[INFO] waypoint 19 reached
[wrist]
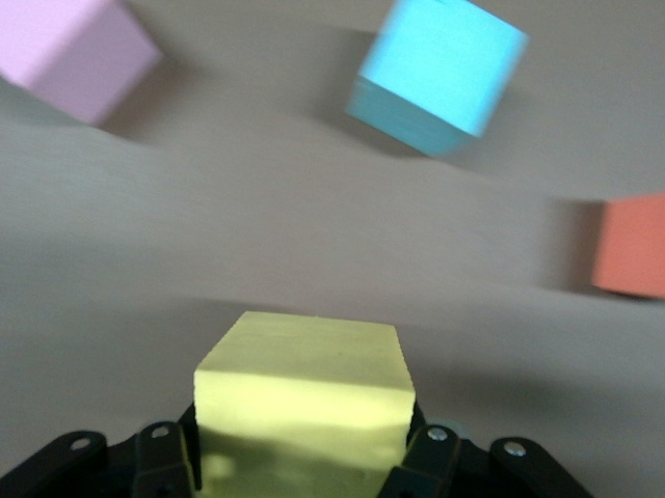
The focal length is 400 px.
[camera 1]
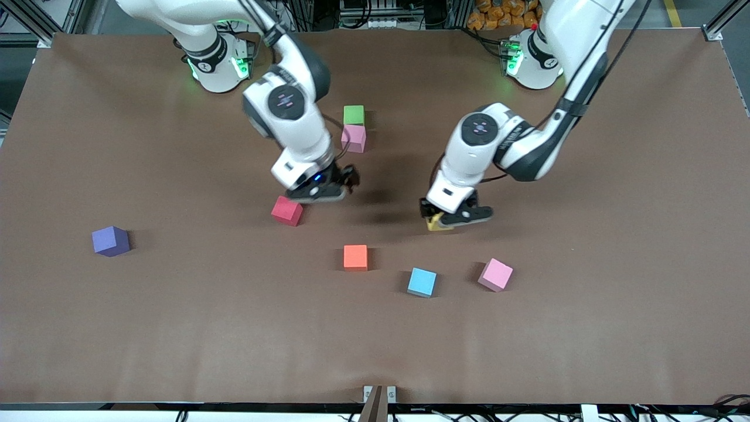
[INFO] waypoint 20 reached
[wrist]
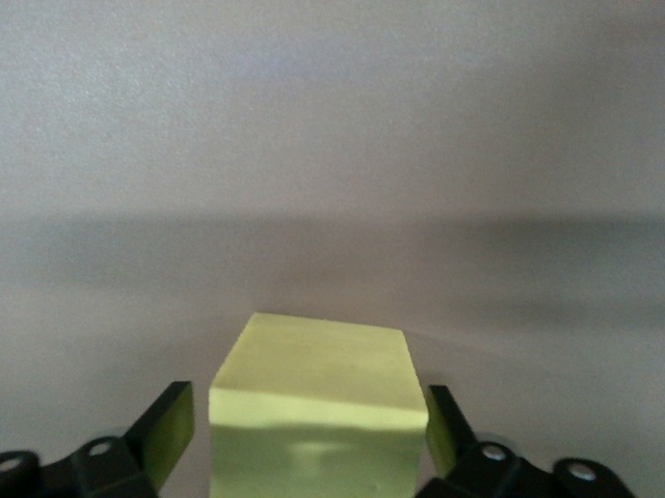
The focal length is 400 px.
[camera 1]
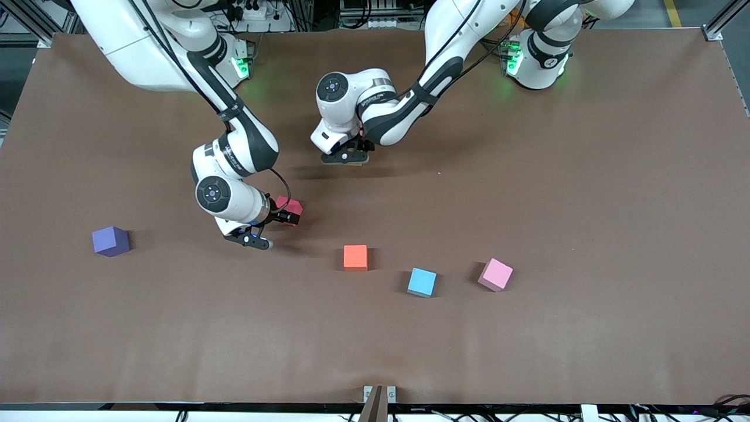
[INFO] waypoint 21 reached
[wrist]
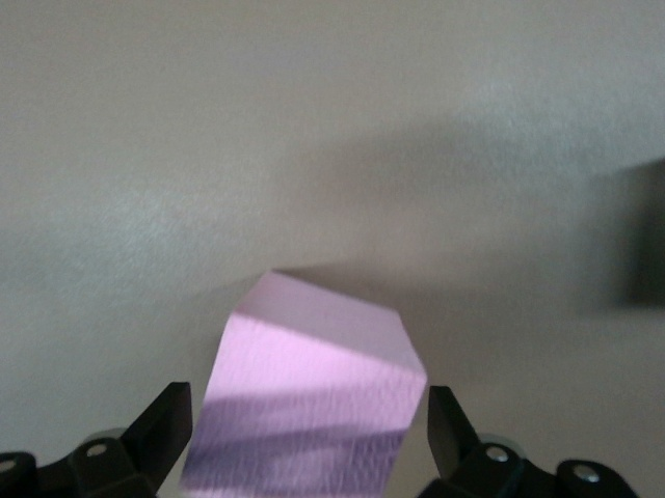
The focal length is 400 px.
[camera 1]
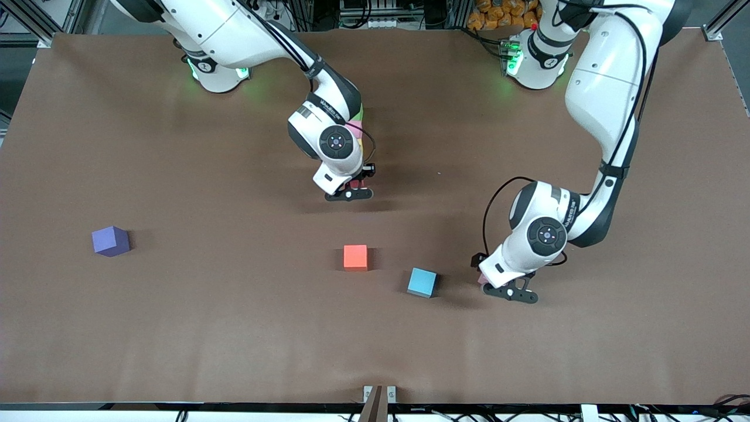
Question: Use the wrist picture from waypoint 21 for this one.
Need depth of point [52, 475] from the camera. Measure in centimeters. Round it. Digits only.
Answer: 10

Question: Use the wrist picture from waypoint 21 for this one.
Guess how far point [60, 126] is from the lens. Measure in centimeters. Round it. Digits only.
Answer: 17

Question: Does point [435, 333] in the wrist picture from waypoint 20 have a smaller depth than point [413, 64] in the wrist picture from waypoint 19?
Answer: Yes.

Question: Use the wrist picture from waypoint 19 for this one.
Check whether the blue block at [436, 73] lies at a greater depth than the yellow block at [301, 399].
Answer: Yes.

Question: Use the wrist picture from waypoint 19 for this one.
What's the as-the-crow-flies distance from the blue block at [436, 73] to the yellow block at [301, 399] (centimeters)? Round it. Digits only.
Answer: 16

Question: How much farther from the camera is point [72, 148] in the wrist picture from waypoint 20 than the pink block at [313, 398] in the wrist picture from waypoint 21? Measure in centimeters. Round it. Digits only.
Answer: 4

